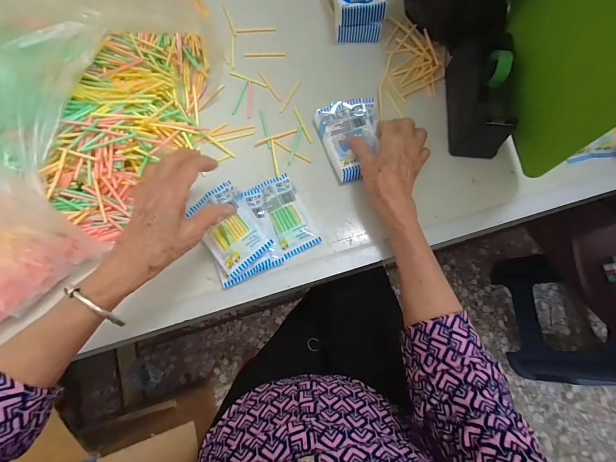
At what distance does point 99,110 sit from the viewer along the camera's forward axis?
0.383m

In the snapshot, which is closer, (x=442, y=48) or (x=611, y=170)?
(x=611, y=170)

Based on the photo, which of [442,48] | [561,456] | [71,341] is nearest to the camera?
[71,341]

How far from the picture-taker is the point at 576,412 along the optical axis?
0.896 metres

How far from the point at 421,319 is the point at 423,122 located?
280 mm

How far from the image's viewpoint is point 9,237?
31.6 centimetres

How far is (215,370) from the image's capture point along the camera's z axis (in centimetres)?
91.8

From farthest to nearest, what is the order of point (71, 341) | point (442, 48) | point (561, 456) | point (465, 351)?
point (561, 456) > point (442, 48) > point (465, 351) > point (71, 341)

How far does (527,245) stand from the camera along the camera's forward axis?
101.0cm

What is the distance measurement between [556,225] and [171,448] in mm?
846

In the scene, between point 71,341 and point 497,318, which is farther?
point 497,318

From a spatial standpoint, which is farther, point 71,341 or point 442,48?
point 442,48

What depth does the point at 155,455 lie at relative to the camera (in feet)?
1.423

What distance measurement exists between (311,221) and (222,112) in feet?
0.688

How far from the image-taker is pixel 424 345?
0.317 meters

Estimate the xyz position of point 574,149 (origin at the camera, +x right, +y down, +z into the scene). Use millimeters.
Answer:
(288, -88, 326)

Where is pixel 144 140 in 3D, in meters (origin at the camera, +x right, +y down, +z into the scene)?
(-0.208, -0.115, 0.384)

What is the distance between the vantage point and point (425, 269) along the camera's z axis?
328 mm

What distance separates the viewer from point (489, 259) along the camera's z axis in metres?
1.025

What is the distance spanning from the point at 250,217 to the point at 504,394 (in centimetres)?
31.6

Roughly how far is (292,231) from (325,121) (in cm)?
16.7

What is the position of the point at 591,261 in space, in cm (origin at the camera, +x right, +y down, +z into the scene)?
(54.4, 6.0, 58.2)

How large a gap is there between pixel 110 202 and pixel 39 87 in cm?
15.3
